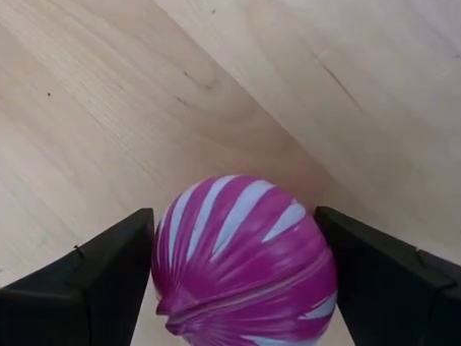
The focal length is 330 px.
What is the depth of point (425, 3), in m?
0.086
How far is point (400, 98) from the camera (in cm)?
9.4
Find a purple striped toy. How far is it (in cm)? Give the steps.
Position in the image: (244, 266)
Opposite edges: (152, 261), (333, 261)
Span in pixels = 333 - 152 = 181 px
Real span ≈ 4.7 cm
Depth = focal length × real span / span in pixels = 330 × 4.7 / 181 = 8.6 cm
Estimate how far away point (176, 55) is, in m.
0.110
